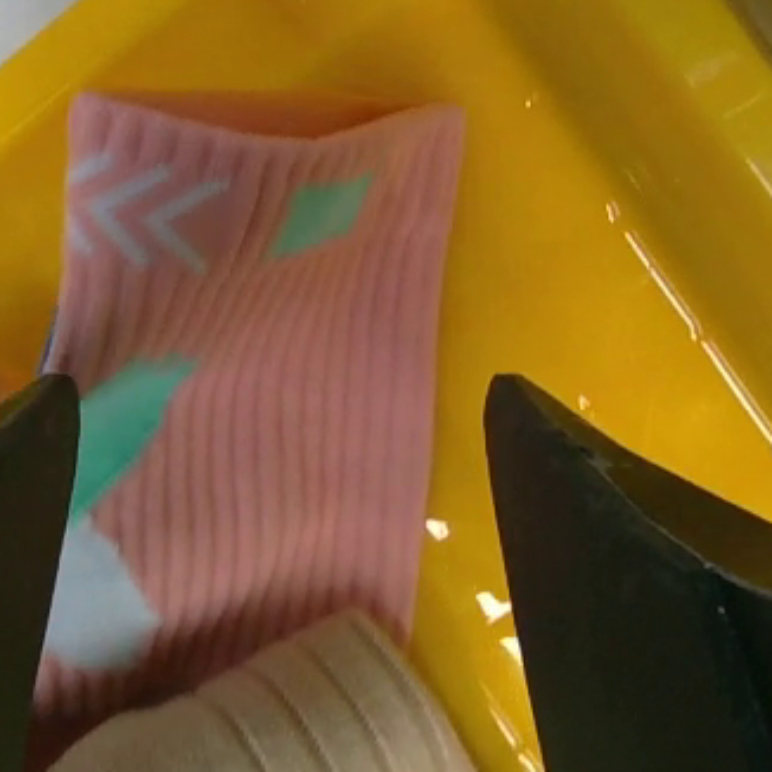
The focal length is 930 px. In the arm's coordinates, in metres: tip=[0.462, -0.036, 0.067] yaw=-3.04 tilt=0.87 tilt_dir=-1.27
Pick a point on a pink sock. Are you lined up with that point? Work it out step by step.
Pink sock: at (245, 335)
Spot straight below the gripper: (311, 372)
Gap right in the picture: about -0.010 m
Gap up in the picture: about 0.007 m
Picture right, in the arm's axes = (cos(yaw), sin(yaw)) = (cos(-3.04), sin(-3.04)) = (-0.995, -0.101)
Picture up, in the arm's axes = (-sin(yaw), cos(yaw)) = (0.101, -0.995)
Move = gap right * picture right + gap up * picture up = -0.010 * (-0.995, -0.101) + 0.007 * (0.101, -0.995) = (0.011, -0.006) m
Target = tip + move = (0.462, -0.036) + (0.011, -0.006) = (0.473, -0.042) m
Distance to move = sqrt(0.011^2 + (-0.006)^2) = 0.013 m
Lined up (within 0.02 m)? 0.013 < 0.02, so yes
